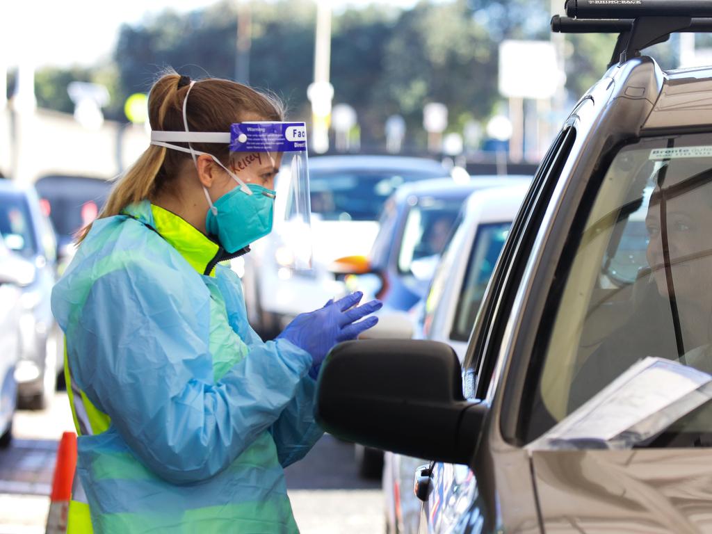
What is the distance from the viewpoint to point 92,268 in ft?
8.70

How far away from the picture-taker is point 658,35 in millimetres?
2670

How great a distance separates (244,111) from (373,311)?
1.70 ft

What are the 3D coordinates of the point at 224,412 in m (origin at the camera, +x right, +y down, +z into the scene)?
(-0.25, 0.28, 2.61)

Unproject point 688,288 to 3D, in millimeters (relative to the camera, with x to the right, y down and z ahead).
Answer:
(589, 38, 2400)

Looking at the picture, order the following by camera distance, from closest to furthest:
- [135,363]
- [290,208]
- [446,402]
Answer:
[446,402]
[135,363]
[290,208]

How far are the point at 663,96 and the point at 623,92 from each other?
8 cm

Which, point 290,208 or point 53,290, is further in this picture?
point 290,208

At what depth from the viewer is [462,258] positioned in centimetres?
592

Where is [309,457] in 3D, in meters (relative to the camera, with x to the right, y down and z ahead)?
(-0.32, 1.30, 9.23)

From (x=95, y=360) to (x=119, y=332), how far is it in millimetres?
81

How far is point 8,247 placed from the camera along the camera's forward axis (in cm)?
1097

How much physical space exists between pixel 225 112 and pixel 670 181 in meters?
1.00

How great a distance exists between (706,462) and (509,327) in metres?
0.48

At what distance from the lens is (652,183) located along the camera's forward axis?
7.92 feet

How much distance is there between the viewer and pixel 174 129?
9.64 feet

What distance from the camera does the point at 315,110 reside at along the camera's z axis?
2244 inches

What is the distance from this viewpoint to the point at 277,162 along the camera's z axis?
3051 millimetres

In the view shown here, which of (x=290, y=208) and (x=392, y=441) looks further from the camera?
(x=290, y=208)

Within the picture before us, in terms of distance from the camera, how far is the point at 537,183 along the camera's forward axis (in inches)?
113

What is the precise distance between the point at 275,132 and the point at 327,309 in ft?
1.36

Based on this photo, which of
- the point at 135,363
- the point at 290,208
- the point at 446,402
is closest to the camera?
the point at 446,402
